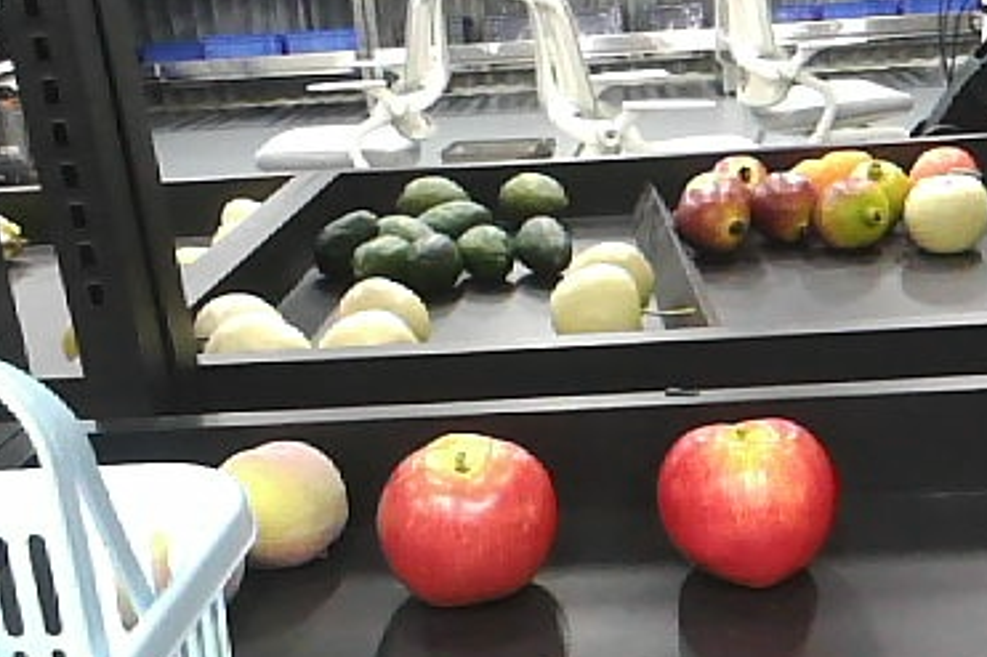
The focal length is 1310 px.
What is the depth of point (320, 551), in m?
0.782
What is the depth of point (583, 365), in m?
0.909
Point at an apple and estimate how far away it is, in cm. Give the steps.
Location: (466, 520)
Edge pixels: (376, 520), (557, 520)
Size in pixels = 557 − 376 = 181 px
True size ≈ 9.7 cm
Distance from the camera = focal length × true size ÷ size in pixels = 1310 × 9.7 ÷ 181 = 70.2 cm
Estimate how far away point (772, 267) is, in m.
1.311
